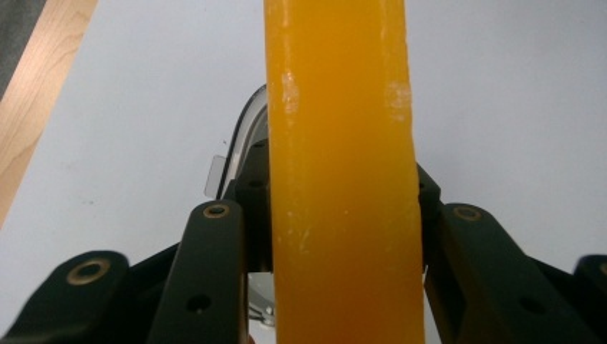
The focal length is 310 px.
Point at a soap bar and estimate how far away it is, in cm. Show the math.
Position in the image: (347, 227)
Opposite edges: (271, 174), (416, 169)
Size in pixels = √((416 - 271)² + (174 - 169)²) = 145 px
Physical size ≈ 3.5 cm
Distance = focal length × physical size / size in pixels = 310 × 3.5 / 145 = 7.5 cm
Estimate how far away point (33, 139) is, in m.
0.244
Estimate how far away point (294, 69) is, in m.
0.075
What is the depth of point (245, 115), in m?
0.151
